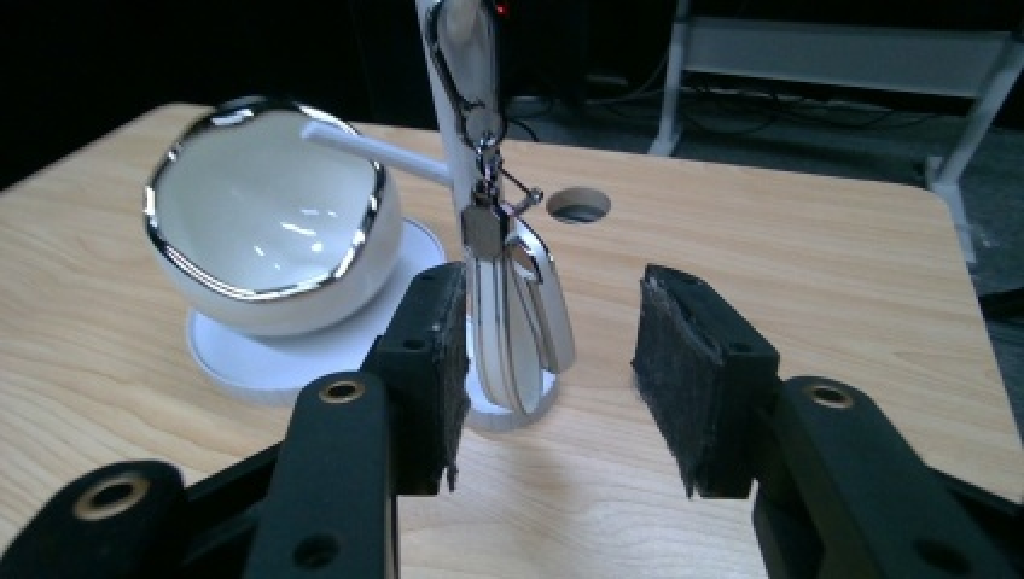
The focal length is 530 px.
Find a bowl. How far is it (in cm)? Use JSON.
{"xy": [271, 211], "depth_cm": 33.2}
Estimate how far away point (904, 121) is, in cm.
165.5
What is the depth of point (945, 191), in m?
1.340
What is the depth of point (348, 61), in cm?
162.9
